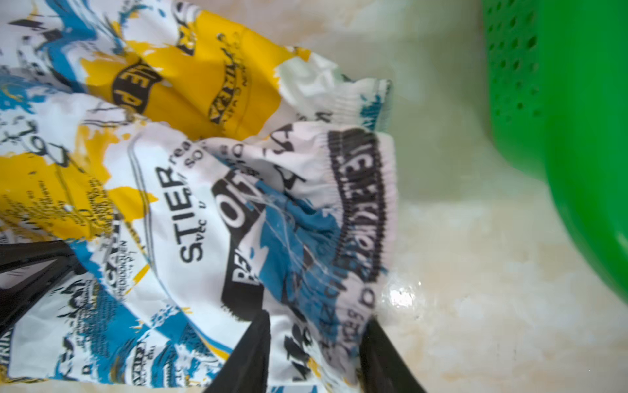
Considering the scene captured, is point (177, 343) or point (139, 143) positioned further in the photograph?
point (177, 343)

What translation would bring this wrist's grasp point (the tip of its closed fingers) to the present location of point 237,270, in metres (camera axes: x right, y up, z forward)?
(-0.035, 0.016, 0.013)

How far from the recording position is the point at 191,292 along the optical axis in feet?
0.366

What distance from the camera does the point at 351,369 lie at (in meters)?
0.077

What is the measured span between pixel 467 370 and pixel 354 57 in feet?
0.704

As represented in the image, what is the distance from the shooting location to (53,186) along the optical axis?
15.2 centimetres

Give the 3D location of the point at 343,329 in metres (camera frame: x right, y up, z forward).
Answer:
(0.011, -0.044, 0.078)

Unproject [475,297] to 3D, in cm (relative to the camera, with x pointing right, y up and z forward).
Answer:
(11.0, -6.4, 14.7)

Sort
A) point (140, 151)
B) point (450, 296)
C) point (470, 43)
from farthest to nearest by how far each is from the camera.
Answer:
1. point (450, 296)
2. point (470, 43)
3. point (140, 151)

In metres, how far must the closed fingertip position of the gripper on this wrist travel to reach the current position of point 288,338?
0.016

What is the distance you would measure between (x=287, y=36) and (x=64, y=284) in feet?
0.818

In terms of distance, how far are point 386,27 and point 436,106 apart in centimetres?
5.3

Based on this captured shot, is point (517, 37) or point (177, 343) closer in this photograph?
point (517, 37)

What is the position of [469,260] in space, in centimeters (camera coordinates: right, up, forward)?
(10.3, -4.0, 14.4)

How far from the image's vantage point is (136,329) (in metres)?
0.166

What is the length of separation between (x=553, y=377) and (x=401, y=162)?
0.170m

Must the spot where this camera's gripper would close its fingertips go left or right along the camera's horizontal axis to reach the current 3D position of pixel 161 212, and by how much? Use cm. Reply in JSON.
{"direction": "left", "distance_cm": 7.3}

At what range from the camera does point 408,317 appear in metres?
0.157

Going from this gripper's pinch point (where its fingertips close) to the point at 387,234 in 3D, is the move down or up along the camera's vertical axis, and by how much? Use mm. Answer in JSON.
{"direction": "up", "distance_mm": 37}

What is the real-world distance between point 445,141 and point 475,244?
6.5 cm

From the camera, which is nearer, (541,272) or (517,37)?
(517,37)

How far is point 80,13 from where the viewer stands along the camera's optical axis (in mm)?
125

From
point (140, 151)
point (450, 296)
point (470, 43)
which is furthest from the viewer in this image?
point (450, 296)

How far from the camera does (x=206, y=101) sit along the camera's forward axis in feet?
0.409

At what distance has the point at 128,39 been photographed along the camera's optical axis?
0.121 metres

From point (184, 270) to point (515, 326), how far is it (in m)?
0.208

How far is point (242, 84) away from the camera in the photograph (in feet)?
0.400
